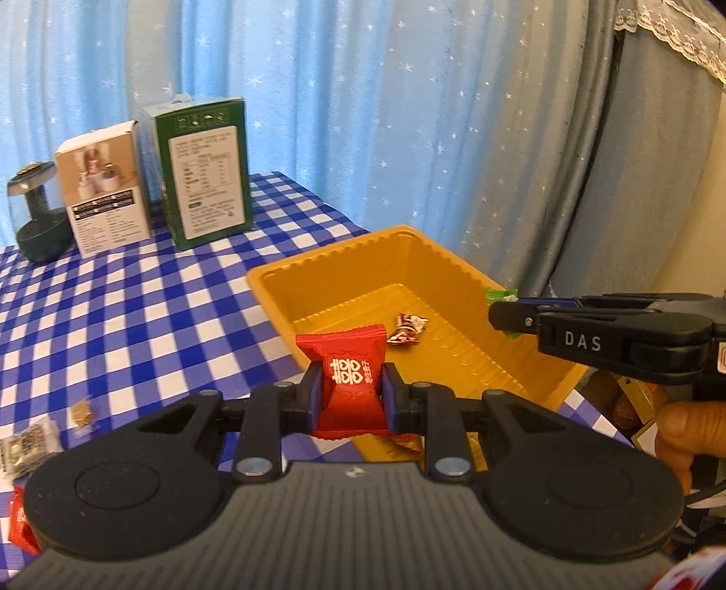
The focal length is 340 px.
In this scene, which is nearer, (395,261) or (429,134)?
(395,261)

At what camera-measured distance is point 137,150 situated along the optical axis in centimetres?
40.9

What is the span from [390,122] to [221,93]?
412 millimetres

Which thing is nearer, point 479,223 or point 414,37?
point 414,37

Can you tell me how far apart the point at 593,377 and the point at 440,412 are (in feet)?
4.84

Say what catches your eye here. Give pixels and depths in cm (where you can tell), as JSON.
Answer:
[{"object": "red candy packet", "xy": [347, 381], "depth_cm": 13.5}, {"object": "green wrapper", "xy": [499, 295]}, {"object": "white box", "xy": [102, 186], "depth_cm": 39.1}, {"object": "blue-checked table", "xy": [136, 308], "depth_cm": 34.7}, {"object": "dark glass jar", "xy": [38, 213]}, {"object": "orange tray", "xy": [358, 267], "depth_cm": 38.3}]

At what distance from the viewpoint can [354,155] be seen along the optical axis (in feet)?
2.67

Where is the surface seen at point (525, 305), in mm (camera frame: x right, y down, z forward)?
(100, 11, 179)

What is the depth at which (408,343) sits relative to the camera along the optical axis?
0.34 meters

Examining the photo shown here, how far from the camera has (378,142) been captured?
801 mm

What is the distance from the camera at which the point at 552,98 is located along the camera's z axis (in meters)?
0.79

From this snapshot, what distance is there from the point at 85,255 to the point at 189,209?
0.22m

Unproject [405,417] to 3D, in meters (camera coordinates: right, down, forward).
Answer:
(0.016, 0.039, 0.095)

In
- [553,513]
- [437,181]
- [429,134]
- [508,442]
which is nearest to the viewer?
[553,513]

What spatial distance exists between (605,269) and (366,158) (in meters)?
0.83

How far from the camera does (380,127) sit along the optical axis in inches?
30.53

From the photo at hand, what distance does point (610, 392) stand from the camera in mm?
1015

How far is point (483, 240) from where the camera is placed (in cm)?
115.7
